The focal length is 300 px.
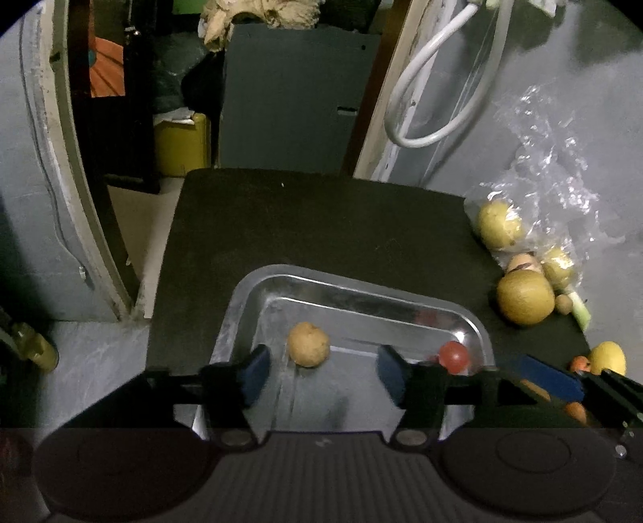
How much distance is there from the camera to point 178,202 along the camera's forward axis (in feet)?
0.82

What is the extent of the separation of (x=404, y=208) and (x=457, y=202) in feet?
0.35

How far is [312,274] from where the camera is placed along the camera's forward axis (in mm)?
218

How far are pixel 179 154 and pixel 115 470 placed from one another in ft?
5.14

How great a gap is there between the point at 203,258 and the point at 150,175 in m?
1.37

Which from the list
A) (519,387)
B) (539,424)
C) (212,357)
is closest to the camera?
(539,424)

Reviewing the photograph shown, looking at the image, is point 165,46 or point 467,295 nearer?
point 467,295

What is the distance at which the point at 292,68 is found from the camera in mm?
733

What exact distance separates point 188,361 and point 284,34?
2.915 ft

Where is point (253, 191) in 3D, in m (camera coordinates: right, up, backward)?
(-0.072, 0.087, -0.283)

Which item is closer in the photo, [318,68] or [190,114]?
[318,68]

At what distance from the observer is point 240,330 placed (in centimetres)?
17.9

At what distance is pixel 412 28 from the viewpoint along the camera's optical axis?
405 mm

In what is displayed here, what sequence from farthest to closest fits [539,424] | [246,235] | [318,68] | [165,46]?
[165,46] → [318,68] → [246,235] → [539,424]

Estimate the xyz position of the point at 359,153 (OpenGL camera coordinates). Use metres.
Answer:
(0.082, 0.300, -0.670)

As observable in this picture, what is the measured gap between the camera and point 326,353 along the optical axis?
0.18m

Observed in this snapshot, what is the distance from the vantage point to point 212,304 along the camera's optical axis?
0.20 metres

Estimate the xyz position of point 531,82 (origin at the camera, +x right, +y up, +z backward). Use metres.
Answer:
(0.342, 0.324, -0.322)

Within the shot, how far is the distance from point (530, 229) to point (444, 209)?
115 mm

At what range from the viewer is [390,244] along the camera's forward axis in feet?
0.93

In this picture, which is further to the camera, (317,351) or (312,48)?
(312,48)

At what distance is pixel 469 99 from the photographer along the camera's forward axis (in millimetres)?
424

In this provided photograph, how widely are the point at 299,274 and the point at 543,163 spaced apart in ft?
0.97
